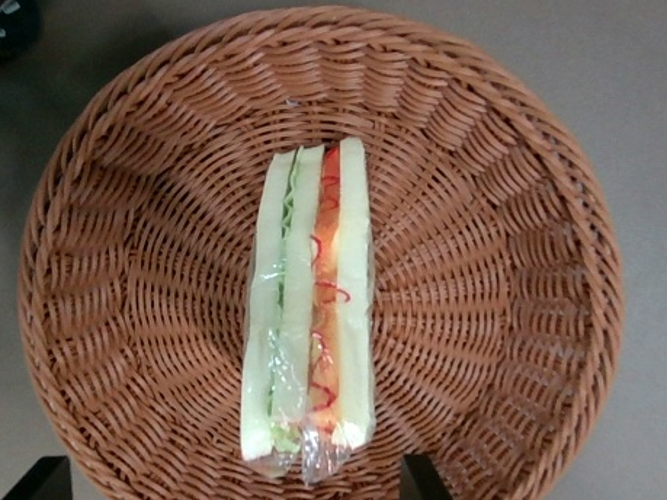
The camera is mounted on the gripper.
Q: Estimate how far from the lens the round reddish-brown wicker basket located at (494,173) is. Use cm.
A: The camera is separated from the round reddish-brown wicker basket located at (494,173) by 28.3 cm.
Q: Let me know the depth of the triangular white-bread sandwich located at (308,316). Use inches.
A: The triangular white-bread sandwich located at (308,316) appears at a camera distance of 8.8 in.
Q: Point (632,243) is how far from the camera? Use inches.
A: From where the picture was taken, point (632,243) is about 12.4 in away.
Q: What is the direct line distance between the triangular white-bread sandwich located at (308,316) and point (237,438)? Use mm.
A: From the triangular white-bread sandwich located at (308,316) to point (237,438) it is 142 mm.
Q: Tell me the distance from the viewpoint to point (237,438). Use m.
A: The estimated depth of point (237,438) from the camera is 0.328 m.
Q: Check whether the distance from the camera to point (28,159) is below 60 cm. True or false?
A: True
